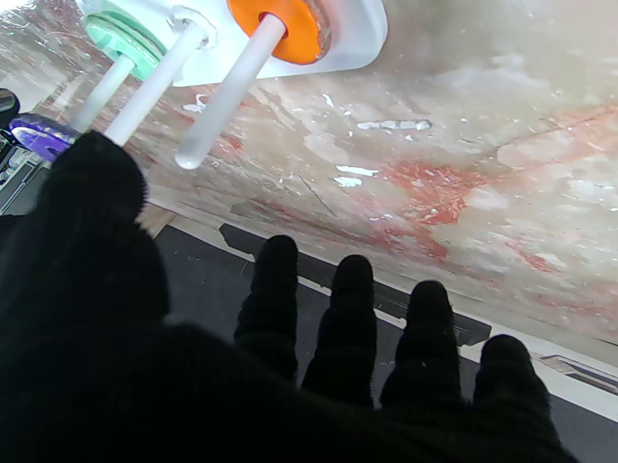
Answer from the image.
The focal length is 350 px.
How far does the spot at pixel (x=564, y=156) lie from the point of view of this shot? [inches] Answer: 7.2 inches
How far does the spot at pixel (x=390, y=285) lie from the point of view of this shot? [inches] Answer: 23.0 inches
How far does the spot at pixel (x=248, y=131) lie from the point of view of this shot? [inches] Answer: 12.5 inches
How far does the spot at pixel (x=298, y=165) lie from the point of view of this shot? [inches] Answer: 13.4 inches
